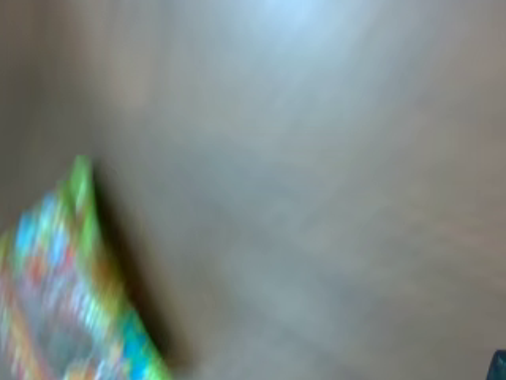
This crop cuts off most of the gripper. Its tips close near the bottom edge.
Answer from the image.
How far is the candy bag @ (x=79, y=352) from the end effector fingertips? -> 9.8 inches
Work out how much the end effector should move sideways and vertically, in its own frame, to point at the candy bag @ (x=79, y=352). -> left: 3.9 inches and down: 6.0 inches
